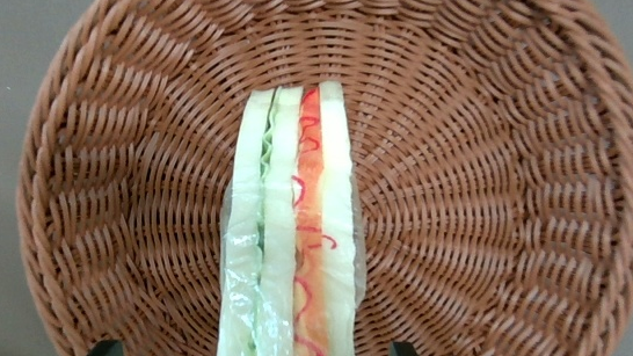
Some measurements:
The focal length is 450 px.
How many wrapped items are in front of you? There is one wrapped item.
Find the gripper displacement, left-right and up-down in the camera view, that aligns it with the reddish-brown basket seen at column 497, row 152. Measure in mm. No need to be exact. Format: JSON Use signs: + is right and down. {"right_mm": 123, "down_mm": -66}
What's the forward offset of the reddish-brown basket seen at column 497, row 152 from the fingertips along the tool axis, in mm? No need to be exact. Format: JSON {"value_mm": 90}
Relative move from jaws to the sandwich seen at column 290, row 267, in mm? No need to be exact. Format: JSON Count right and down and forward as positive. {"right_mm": 11, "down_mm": -30, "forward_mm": 2}
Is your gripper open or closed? Your gripper is open, with its dark fingertips apart at the bottom edge of the view.
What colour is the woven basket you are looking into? Reddish-brown
